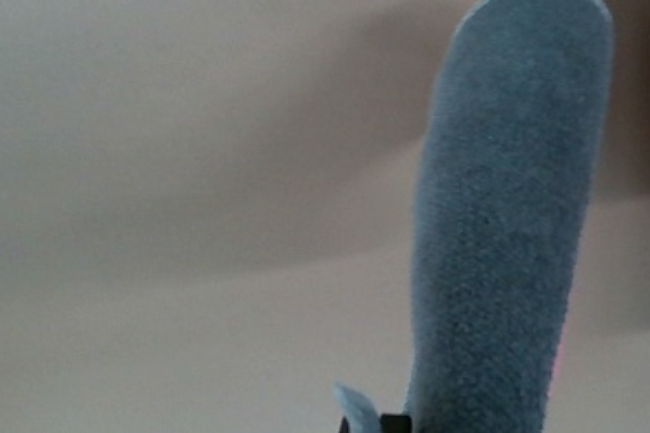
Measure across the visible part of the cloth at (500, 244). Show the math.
Actual size ≈ 4.5 cm
Endpoints: (414, 229), (576, 258)
Size in pixels = √((576 − 414)² + (258 − 229)²) = 165 px
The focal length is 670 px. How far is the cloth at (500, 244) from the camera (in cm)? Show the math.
Depth = focal length × actual size ÷ size in pixels = 670 × 4.5 ÷ 165 = 18.3 cm
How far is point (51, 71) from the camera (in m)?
0.368
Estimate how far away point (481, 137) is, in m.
0.192
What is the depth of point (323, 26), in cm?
35.8
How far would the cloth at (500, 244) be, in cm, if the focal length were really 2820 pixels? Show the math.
Depth = focal length × actual size ÷ size in pixels = 2820 × 4.5 ÷ 165 = 76.9 cm
